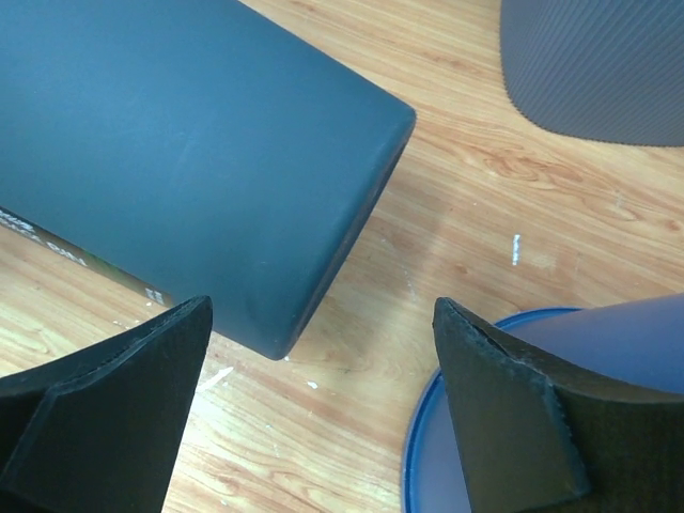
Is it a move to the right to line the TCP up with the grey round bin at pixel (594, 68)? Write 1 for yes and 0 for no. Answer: 1
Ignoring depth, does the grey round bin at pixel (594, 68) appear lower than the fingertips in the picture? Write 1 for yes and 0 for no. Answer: 0.
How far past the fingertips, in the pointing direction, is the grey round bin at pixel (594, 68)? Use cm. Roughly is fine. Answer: Around 20 centimetres forward.
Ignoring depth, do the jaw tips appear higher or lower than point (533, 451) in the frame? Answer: The jaw tips are higher in the frame.
